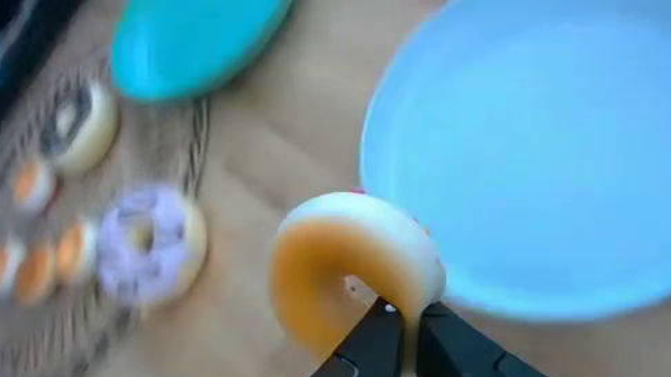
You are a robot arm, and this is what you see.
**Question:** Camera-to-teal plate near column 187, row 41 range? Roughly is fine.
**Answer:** 39 cm, roughly.

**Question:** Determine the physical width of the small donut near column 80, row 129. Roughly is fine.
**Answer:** 8 cm, roughly.

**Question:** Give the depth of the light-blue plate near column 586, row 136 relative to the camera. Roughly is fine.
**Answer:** Its depth is about 20 cm.

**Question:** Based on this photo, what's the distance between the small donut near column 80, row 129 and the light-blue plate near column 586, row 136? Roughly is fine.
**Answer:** It's about 40 cm.

